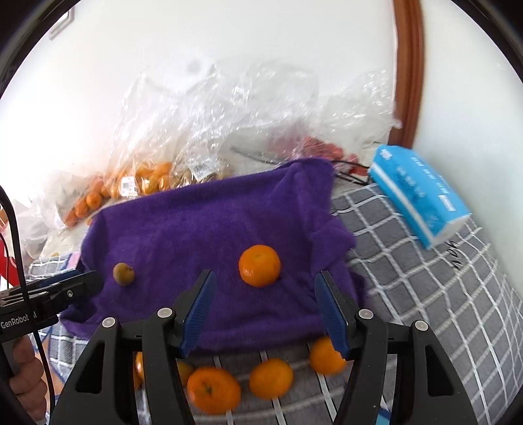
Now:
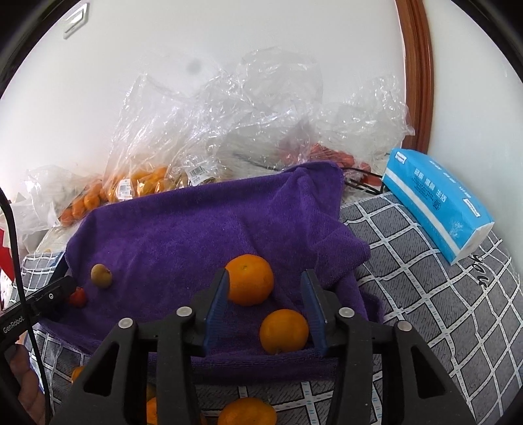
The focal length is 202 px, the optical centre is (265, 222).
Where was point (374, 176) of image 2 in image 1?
[362, 167]
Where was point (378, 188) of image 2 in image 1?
[365, 179]
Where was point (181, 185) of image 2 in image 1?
[186, 181]
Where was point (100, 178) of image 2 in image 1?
[100, 176]
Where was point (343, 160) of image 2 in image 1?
[333, 153]
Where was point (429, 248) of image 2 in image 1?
[408, 236]
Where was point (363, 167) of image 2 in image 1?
[352, 159]
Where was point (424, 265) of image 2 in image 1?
[403, 250]
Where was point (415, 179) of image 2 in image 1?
[398, 175]
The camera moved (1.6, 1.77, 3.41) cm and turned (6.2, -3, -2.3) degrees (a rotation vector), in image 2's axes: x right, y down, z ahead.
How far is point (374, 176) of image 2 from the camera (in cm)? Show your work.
Same point in image 1: (362, 167)
Lens distortion: too large to triangulate
Depth ≈ 27.8 cm
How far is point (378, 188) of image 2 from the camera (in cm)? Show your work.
Same point in image 1: (365, 179)
Lens distortion: too large to triangulate
Depth ≈ 25.4 cm
